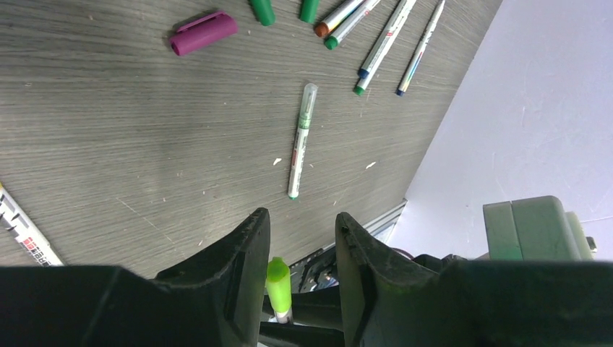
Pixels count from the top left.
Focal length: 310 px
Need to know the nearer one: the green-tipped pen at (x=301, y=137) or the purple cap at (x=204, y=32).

the purple cap

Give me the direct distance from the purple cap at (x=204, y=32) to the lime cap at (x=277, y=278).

about 145 mm

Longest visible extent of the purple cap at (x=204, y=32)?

about 42 mm

